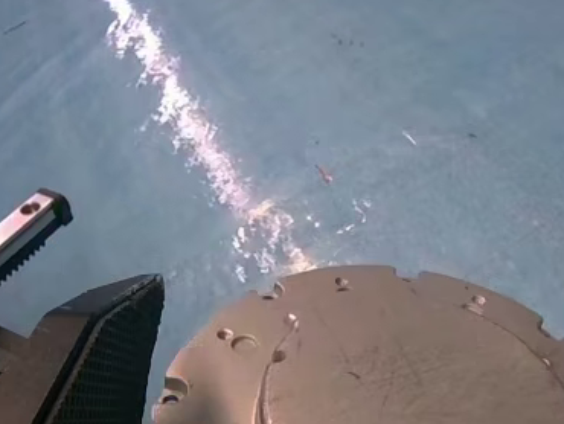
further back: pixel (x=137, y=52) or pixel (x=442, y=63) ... Pixel (x=137, y=52).
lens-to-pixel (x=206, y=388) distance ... 104 mm.
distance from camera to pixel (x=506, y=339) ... 98 mm.
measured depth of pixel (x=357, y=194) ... 235 mm.
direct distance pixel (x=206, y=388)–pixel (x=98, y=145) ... 231 mm.
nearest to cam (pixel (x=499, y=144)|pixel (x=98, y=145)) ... Pixel (x=499, y=144).
